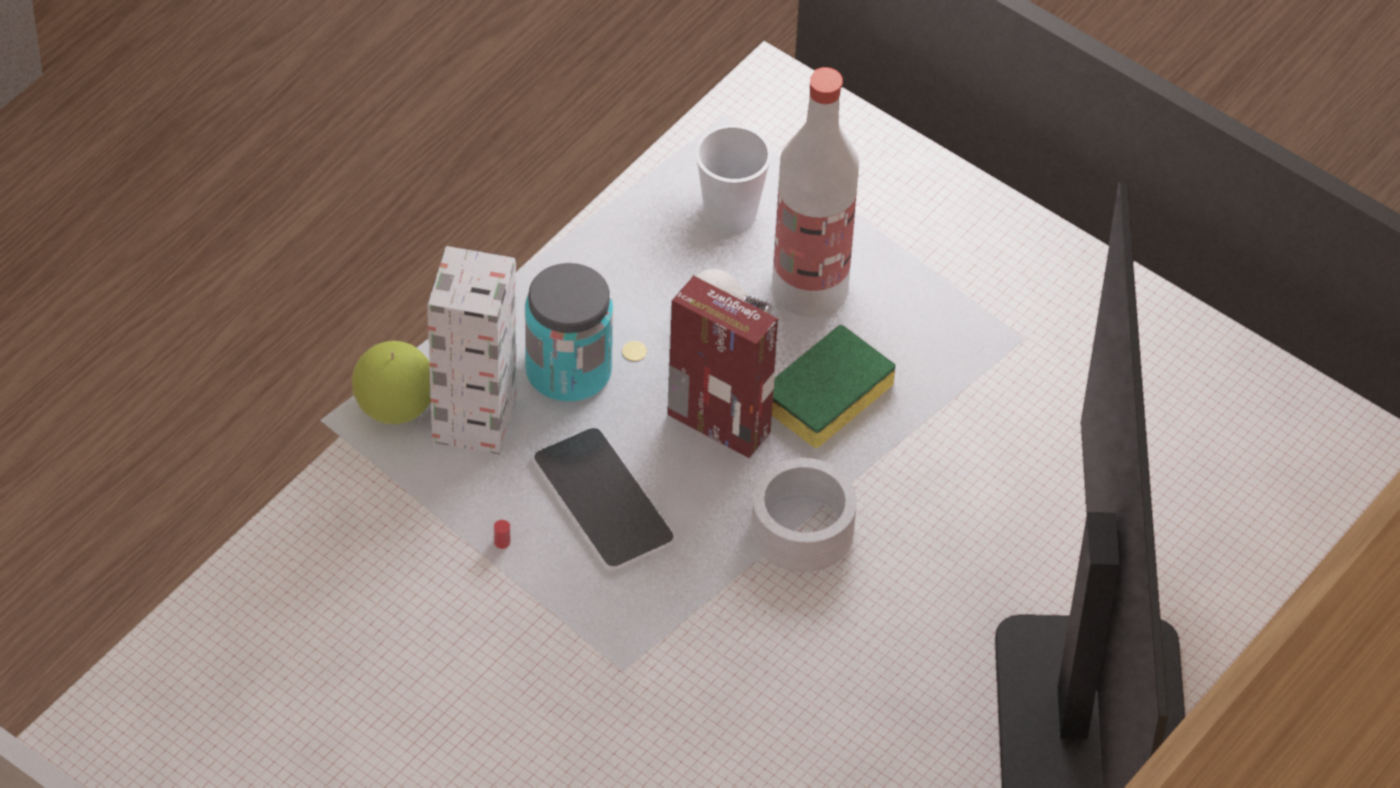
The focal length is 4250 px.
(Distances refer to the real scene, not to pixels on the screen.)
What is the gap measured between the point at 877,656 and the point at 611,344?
0.406 m

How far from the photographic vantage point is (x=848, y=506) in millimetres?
3937

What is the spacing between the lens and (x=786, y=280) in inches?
161.74

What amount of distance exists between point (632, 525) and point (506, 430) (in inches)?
6.53

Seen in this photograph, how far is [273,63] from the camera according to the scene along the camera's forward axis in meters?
5.539

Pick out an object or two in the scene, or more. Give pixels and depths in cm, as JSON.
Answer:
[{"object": "phone", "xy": [603, 499], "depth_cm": 398.4}, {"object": "cap", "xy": [502, 534], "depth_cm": 393.8}]

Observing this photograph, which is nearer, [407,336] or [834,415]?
[834,415]

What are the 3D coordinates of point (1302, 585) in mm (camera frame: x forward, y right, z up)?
(3246, 460, -146)

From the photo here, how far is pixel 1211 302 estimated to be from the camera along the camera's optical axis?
4.279 metres

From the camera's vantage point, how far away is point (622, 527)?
396.5 cm

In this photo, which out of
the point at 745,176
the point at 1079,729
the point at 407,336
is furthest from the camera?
the point at 407,336

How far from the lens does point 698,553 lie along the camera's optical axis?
12.988 ft

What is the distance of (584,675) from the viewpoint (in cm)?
387.2

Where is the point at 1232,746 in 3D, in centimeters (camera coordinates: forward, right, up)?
(325.1, 40.7, -27.0)

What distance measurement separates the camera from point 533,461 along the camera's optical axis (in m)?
4.011

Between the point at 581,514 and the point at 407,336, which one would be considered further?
the point at 407,336

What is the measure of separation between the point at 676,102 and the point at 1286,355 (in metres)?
1.554

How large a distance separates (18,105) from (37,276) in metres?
0.289
